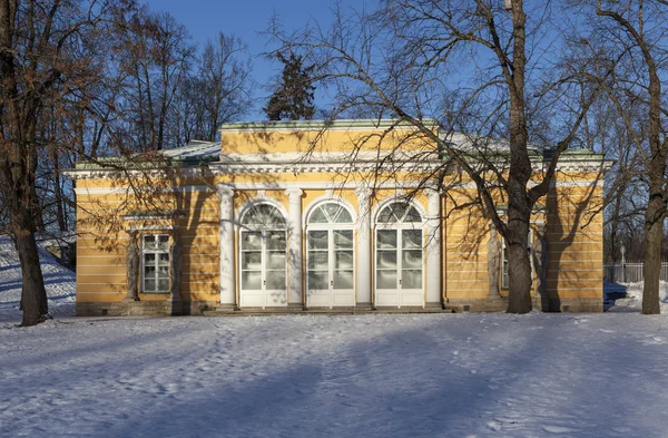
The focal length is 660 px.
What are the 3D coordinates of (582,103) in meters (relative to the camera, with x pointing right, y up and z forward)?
(5.17, 2.40, 13.68)

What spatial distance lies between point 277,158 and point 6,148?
24.2ft

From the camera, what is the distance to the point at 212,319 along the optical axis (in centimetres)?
1577

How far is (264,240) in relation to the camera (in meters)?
19.0

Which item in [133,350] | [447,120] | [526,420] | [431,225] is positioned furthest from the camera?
[431,225]

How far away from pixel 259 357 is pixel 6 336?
6.25 meters

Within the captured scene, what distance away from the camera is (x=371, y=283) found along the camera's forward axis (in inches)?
734

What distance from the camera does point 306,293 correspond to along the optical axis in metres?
18.8

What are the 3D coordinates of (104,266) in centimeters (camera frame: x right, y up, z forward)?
(-688, -143, 1970)

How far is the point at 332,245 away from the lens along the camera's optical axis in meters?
18.8

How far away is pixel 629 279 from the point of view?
34.0 m

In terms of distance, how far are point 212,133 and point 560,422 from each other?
114 ft

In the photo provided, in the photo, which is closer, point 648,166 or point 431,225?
point 648,166

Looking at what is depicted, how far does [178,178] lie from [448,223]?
7.91 metres

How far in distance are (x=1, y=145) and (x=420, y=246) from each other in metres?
10.9

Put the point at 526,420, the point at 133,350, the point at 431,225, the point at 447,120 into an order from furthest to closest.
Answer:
the point at 431,225, the point at 447,120, the point at 133,350, the point at 526,420

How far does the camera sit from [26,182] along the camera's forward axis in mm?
14102

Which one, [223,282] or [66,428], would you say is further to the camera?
[223,282]

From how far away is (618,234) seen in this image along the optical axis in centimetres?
5003

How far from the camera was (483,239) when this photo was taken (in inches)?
742

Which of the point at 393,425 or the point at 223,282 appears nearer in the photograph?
the point at 393,425

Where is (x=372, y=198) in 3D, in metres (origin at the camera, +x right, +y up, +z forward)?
(1.07, 0.56, 18.41)

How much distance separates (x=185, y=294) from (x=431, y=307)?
7.12 metres
